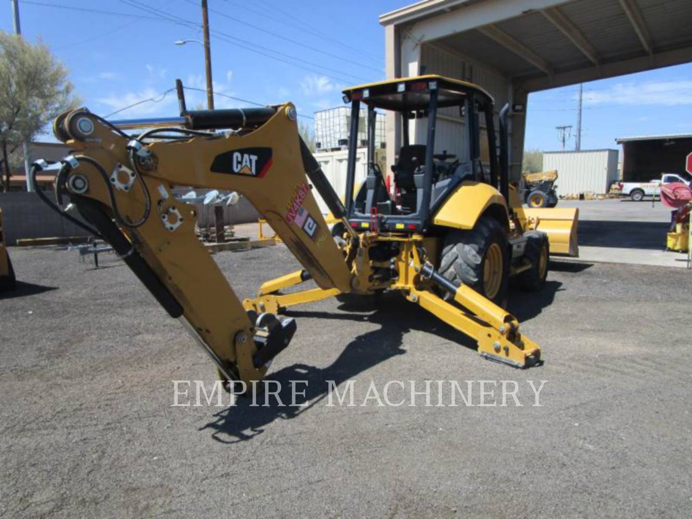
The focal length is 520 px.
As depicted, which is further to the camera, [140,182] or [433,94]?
[433,94]

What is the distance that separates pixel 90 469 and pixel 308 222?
2.38 metres

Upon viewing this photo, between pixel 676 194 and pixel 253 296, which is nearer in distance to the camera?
pixel 253 296

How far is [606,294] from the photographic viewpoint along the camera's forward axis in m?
7.49

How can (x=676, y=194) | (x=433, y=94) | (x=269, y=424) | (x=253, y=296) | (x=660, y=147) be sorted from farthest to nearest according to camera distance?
(x=660, y=147), (x=676, y=194), (x=253, y=296), (x=433, y=94), (x=269, y=424)

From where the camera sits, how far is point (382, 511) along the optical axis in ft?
9.01

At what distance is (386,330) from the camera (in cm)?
580

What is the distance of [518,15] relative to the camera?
10.1 m

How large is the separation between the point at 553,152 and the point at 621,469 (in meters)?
45.7

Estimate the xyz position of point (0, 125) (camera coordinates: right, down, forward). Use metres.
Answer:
(-13.07, -5.06, 19.84)

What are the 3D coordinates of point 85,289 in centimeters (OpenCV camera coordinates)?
(-436, 49, 878)

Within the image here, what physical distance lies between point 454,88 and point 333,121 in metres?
14.9

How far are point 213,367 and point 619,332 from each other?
427cm

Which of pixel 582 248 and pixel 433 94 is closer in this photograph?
pixel 433 94

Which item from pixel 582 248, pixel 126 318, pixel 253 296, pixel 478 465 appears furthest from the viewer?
pixel 582 248

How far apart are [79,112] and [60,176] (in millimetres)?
383

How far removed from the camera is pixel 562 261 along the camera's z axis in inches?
414

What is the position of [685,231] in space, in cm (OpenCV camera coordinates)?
(697, -58, 1076)

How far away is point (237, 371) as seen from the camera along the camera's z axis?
12.8 ft

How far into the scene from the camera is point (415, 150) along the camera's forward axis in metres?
6.28

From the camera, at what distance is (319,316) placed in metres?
6.52

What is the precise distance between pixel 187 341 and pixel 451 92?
13.1ft

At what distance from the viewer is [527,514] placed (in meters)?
2.68
